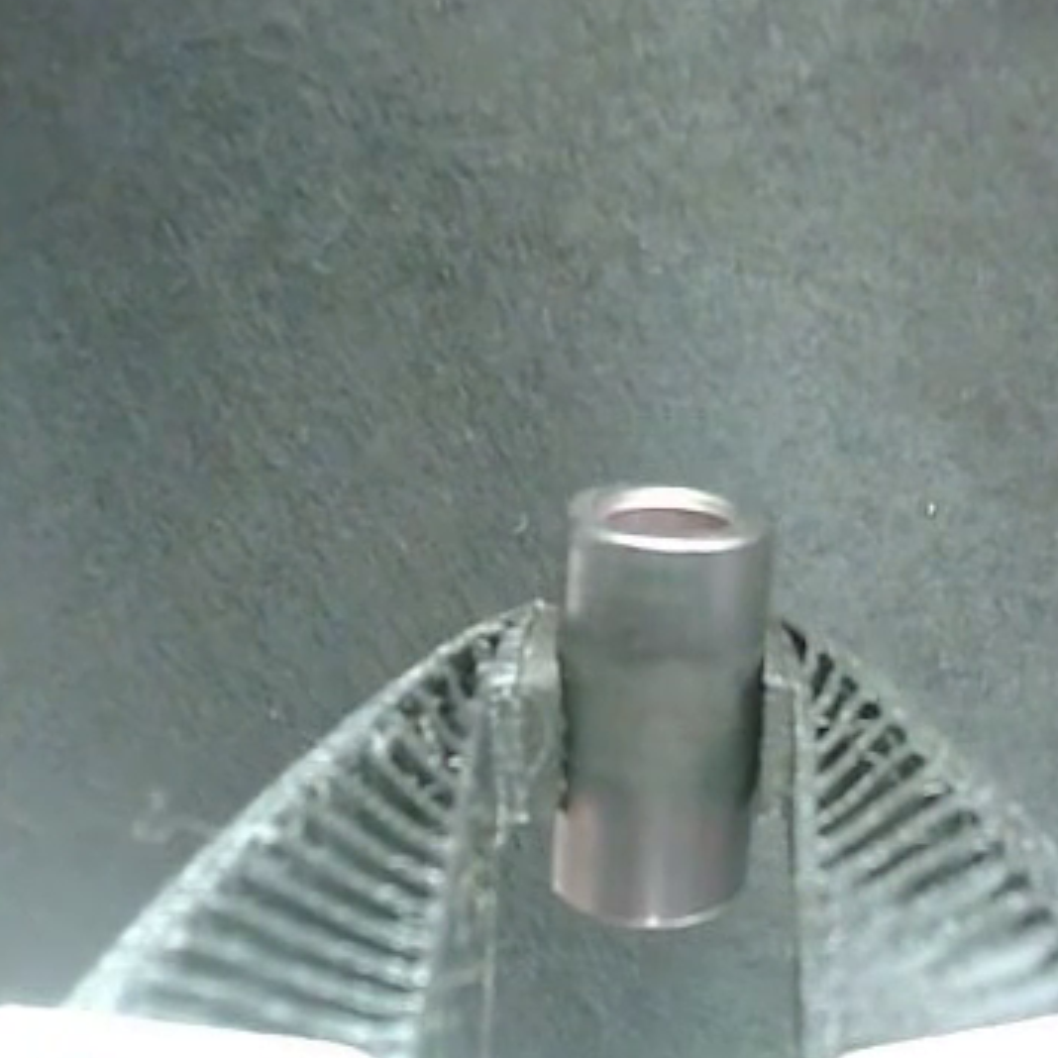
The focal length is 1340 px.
Before the grasp: does the dark metal sleeve at pixel (667, 705) fit within a 0.3 in grip aperture? no
please estimate depth for the dark metal sleeve at pixel (667, 705)
Round it. Use a full sentence. Along the camera's viewing axis, the dark metal sleeve at pixel (667, 705) is 5 in out.
